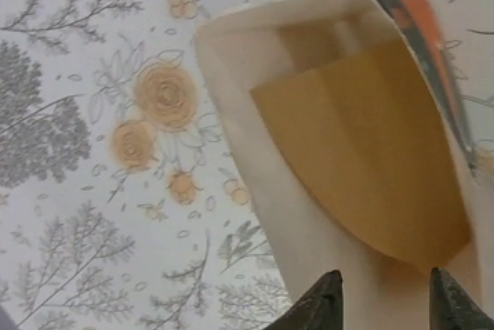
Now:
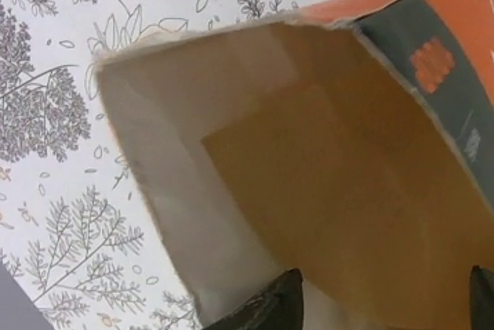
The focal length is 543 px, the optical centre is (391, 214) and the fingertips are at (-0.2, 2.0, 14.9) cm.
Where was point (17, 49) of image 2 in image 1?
[28, 85]
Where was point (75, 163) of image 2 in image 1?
[73, 182]
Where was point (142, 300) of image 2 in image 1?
[130, 307]
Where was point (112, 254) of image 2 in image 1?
[102, 266]
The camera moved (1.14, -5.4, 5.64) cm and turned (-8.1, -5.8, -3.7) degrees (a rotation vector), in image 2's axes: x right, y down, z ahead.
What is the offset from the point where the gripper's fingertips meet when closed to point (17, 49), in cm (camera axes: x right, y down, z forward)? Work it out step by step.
Match in image 1: (28, 85)
Lens distortion: small
Without the rotation = (28, 85) rotated by (8.1, 5.8, 3.7) degrees = (99, -11)
Parallax in x = 99 − 17 = 82 px
Pixels from centre = 99 − 391 = -292 px
Depth = (focal length × move right − pixels from centre × move ahead) ÷ parallax = (543 × 1.14 − (-292) × 5.64) ÷ 82 = (619.02 − (-1646.88)) ÷ 82 = 2265.9 ÷ 82 = 27.6 cm
Right of the camera ≈ -19.3 cm
Down from the camera ≈ -8.6 cm
Offset = (right, down, depth) − fingertips = (-19.3, -8.6, 27.6) − (-0.2, 2.0, 14.9) = (-19.1, -10.6, 12.7) cm
Between the fingers? no
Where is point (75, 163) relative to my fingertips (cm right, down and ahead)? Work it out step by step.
Match in image 1: (73, 182)
Lens distortion: small
Without the rotation = (73, 182) rotated by (8.1, 5.8, 3.7) degrees = (142, 89)
Parallax in y = 89 − 163 = -74 px
Pixels from centre = 89 − 214 = -125 px
Depth = (focal length × move down − pixels from centre × move ahead) ÷ parallax = (543 × (-5.4) − (-125) × 5.64) ÷ (-74) = (-2932.2 − (-705)) ÷ (-74) = -2227.2 ÷ (-74) = 30.1 cm
Right of the camera ≈ -17.8 cm
Down from the camera ≈ -2.8 cm
Offset = (right, down, depth) − fingertips = (-17.8, -2.8, 30.1) − (-0.2, 2.0, 14.9) = (-17.6, -4.8, 15.2) cm
Between the fingers? no
